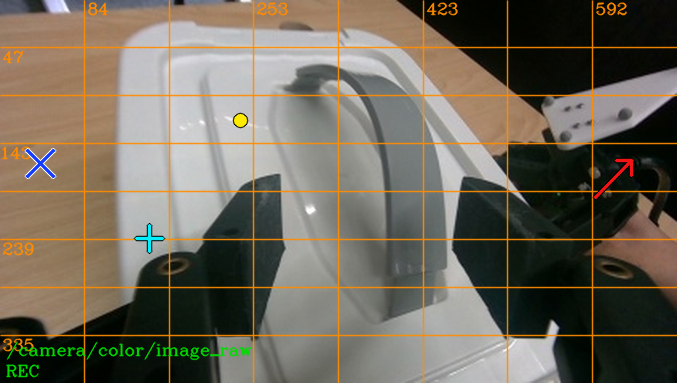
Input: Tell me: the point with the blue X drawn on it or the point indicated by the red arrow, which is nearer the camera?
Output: point indicated by the red arrow
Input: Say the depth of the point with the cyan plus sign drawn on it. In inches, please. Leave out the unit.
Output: 4.4
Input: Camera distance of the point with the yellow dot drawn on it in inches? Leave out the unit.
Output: 6.3
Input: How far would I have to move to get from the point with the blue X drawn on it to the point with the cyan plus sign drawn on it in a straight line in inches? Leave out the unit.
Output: 9.1
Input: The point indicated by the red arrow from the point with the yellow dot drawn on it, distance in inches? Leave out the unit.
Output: 9.4
